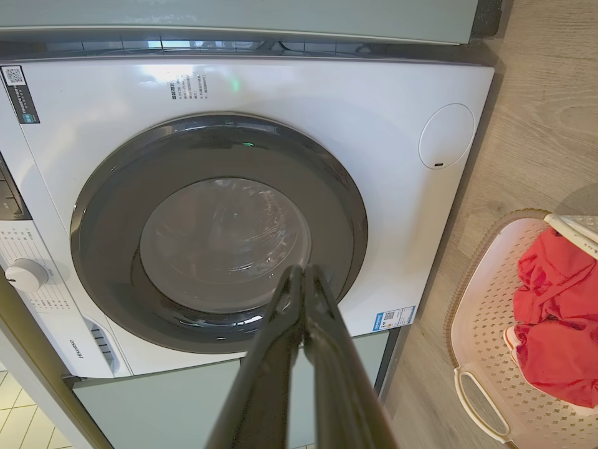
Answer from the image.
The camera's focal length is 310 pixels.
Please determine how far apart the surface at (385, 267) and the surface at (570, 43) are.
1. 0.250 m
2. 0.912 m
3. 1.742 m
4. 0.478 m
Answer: 4
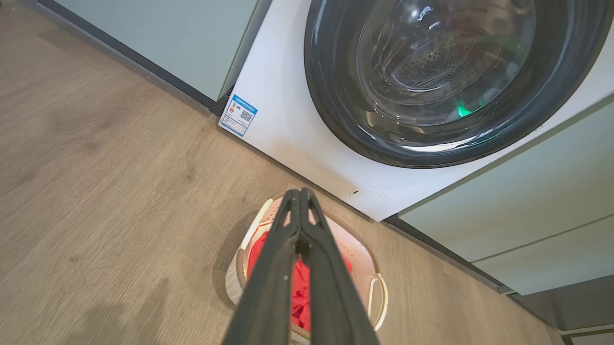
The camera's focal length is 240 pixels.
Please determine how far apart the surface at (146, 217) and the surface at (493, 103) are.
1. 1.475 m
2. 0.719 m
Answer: 2
